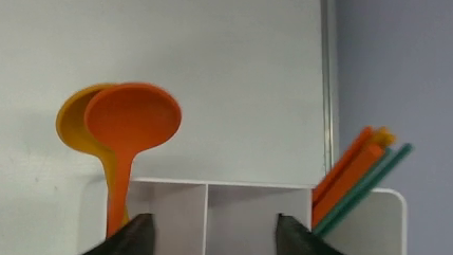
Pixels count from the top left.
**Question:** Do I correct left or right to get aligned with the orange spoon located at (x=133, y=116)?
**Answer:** Left, judging by the image.

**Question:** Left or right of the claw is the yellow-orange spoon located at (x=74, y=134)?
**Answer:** Confirmed: left.

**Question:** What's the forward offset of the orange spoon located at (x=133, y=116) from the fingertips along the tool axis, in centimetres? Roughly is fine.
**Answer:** I'd say 5 centimetres.

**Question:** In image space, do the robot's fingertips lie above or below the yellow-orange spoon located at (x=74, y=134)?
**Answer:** The robot's fingertips appear below the yellow-orange spoon located at (x=74, y=134) in the photo.

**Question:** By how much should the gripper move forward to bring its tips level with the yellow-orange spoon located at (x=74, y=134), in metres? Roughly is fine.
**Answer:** 0.05 metres.

